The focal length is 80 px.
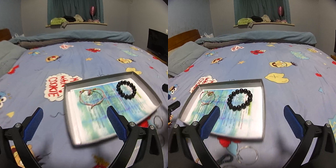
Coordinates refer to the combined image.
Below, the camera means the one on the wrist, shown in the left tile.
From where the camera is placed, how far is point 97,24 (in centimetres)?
176.2

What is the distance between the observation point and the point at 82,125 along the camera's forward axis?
184mm

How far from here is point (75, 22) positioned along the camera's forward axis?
1.663 m

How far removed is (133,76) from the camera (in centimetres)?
31.3

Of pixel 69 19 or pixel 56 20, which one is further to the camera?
pixel 69 19

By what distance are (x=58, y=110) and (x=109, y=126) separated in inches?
5.69

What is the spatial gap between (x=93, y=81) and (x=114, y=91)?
0.272ft

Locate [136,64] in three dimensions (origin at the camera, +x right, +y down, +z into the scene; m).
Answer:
(0.349, -0.129, 0.453)

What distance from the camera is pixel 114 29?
186.9cm

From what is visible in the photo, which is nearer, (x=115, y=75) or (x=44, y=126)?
(x=44, y=126)

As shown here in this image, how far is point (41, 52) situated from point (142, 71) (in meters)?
0.788

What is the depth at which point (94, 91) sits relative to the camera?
27.7cm

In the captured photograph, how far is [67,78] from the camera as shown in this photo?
13.06 inches

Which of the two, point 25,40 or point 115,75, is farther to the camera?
point 25,40

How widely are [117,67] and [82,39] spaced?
73.8cm

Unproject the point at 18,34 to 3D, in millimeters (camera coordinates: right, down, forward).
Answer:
(-1473, -1179, 1154)

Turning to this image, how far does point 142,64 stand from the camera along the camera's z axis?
459 mm
